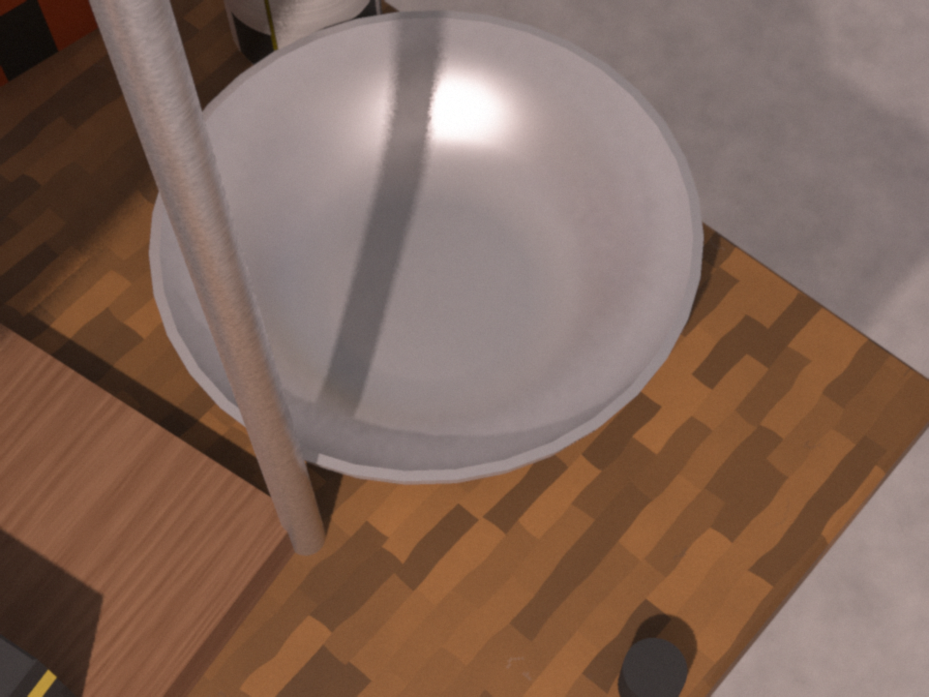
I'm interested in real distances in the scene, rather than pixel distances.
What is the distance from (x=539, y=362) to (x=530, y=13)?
1.164 m

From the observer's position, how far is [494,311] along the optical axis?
17.46 inches

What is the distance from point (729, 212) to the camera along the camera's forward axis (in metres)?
1.416

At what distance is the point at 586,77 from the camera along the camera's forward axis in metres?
0.446

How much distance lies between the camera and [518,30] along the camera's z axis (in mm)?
448

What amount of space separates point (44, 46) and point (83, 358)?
121mm

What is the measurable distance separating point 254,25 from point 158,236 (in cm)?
9.3

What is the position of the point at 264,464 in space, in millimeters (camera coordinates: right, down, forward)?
(-50, 29, 354)

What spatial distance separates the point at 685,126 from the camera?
1.465 m

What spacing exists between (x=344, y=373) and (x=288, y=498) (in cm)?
7.0

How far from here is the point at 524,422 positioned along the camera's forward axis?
0.416 metres

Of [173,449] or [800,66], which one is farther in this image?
[800,66]

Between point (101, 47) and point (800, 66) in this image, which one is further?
point (800, 66)

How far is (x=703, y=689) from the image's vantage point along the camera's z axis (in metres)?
0.393

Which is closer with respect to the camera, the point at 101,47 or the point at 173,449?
the point at 173,449

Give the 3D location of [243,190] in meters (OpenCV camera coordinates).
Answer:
(-0.070, -0.050, 0.449)

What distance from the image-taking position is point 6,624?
1.266ft

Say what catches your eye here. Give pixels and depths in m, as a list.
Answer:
- bowl [444, 243]: 0.455 m
